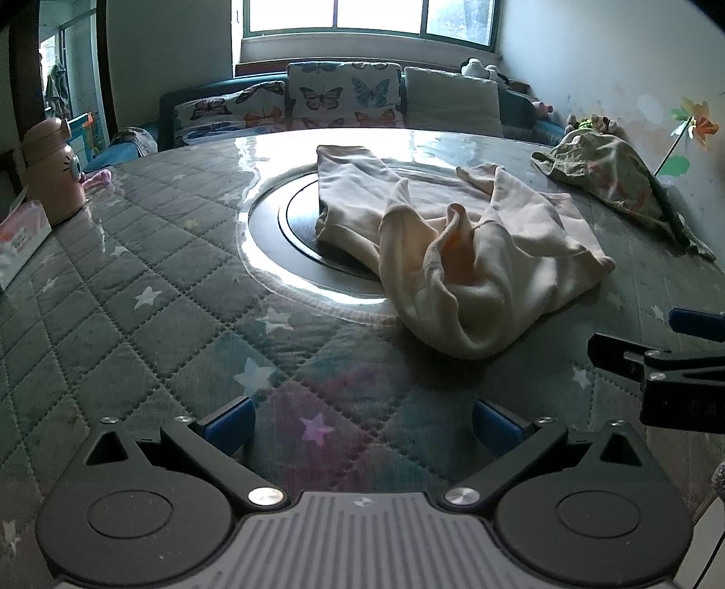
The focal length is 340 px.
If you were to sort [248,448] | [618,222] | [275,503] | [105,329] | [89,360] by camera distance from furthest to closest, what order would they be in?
1. [618,222]
2. [105,329]
3. [89,360]
4. [248,448]
5. [275,503]

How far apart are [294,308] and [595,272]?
246mm

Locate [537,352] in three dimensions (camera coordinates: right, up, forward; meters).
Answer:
(0.110, -0.022, 0.195)

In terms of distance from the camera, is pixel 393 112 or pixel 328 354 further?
pixel 393 112

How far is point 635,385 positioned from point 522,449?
7.03 inches

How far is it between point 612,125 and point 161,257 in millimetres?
2187

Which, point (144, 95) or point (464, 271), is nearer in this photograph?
point (464, 271)

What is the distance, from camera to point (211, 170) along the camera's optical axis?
0.40 m

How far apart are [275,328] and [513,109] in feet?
7.50

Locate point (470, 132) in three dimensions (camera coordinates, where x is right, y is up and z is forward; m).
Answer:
(0.608, 1.080, 1.669)

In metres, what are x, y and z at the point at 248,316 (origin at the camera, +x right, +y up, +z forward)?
(-0.074, 0.002, 0.205)

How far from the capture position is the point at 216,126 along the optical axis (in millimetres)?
1354

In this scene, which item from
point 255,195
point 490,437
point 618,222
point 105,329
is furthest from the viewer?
point 618,222

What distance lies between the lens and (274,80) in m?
1.43

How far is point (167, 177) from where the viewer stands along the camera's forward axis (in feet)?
1.27

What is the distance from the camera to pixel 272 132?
1418 millimetres

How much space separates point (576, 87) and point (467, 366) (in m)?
2.43

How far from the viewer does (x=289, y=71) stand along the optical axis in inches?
54.41

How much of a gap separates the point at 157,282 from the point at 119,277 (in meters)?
0.05

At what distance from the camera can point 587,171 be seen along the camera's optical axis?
43.1 centimetres

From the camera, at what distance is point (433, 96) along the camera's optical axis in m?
1.57

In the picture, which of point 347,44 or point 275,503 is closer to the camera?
point 275,503

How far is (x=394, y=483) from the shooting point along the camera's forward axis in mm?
137
